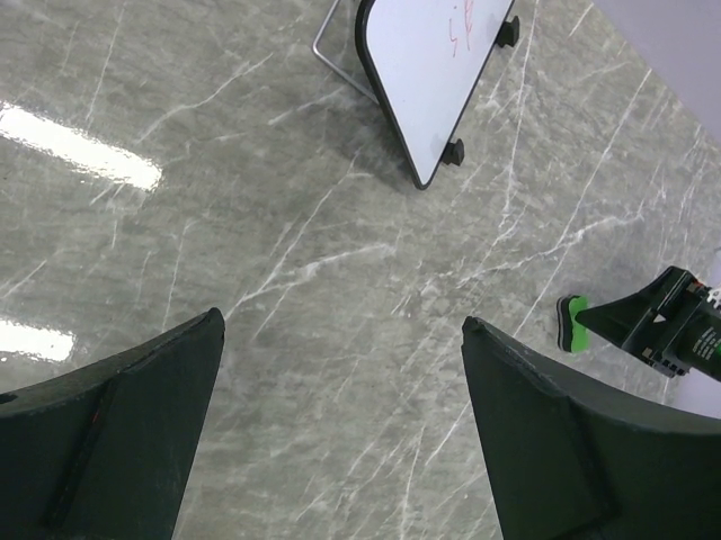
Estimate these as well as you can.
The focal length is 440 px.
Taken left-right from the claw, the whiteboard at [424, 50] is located 0.049 m right.
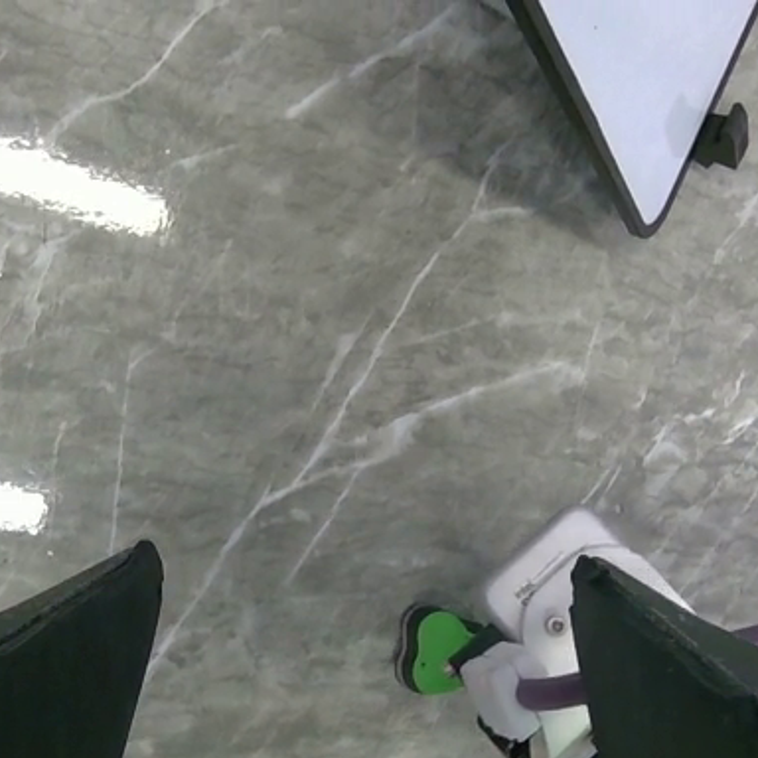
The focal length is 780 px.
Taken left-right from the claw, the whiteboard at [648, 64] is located 0.088 m right.
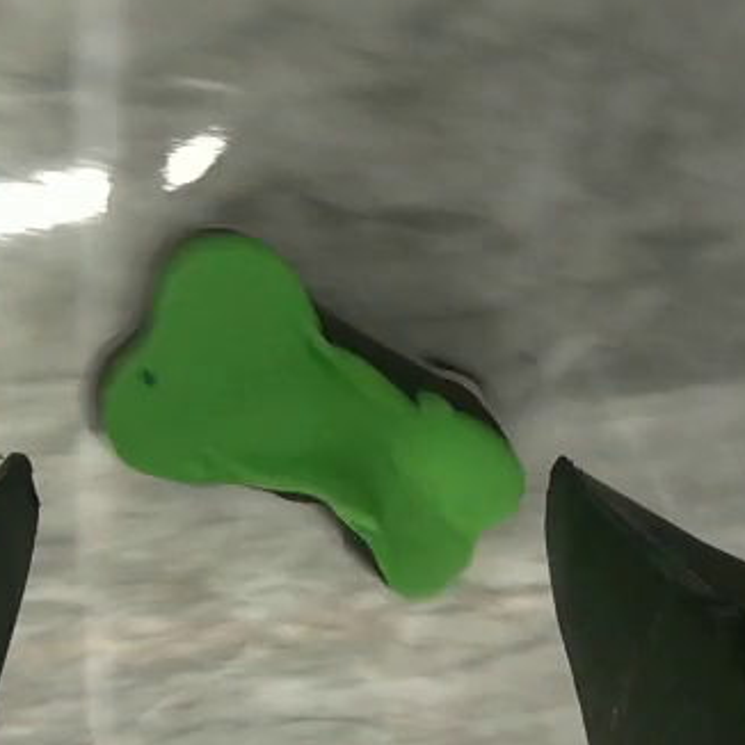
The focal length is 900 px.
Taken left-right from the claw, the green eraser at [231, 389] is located 0.008 m left.
